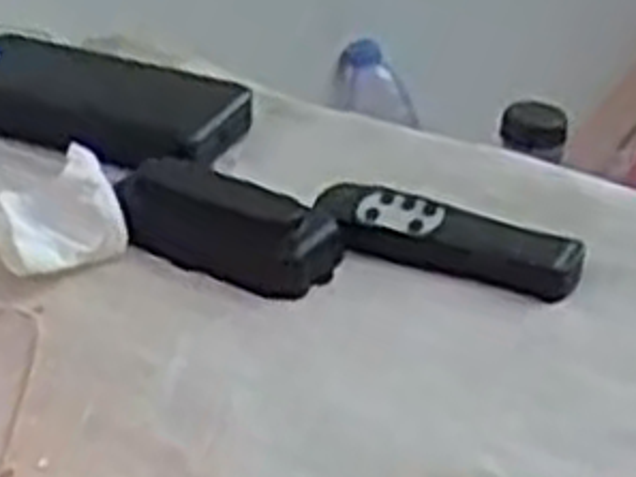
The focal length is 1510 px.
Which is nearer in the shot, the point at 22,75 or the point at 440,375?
the point at 440,375

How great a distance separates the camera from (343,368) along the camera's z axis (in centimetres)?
59.1

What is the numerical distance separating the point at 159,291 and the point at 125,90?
179mm

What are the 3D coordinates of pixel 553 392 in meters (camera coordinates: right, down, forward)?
(0.085, 0.056, 0.578)

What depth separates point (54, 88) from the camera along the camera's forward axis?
2.545 feet

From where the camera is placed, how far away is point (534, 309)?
627 millimetres

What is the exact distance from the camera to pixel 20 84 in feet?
2.549

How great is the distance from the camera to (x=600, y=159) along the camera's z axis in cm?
264.2

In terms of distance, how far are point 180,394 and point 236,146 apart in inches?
7.59

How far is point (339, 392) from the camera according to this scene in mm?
578

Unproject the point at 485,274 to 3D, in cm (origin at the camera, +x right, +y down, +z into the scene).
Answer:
(6.9, 1.5, 65.4)

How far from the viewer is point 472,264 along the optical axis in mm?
657

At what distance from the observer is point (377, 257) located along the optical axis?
0.659m

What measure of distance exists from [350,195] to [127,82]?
164mm

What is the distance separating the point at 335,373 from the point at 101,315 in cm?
9.9

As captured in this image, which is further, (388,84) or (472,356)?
(388,84)

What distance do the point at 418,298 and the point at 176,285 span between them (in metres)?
0.100

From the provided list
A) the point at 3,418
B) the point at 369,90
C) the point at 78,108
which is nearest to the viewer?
the point at 3,418

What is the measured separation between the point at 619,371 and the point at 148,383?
0.177 metres

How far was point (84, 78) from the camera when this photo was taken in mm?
791

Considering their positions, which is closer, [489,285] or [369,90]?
[489,285]

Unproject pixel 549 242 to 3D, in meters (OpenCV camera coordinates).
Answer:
(0.096, 0.001, 0.658)

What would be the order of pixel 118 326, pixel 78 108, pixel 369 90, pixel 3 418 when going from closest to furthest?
pixel 3 418
pixel 118 326
pixel 78 108
pixel 369 90
